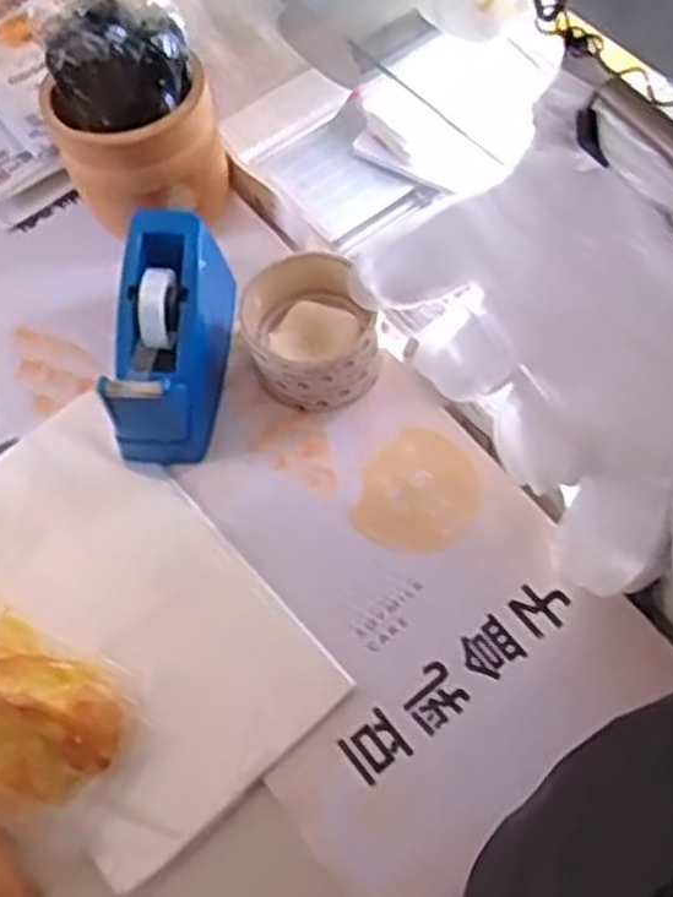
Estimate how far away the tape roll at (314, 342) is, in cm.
58.1
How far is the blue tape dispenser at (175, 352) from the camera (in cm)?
55.7
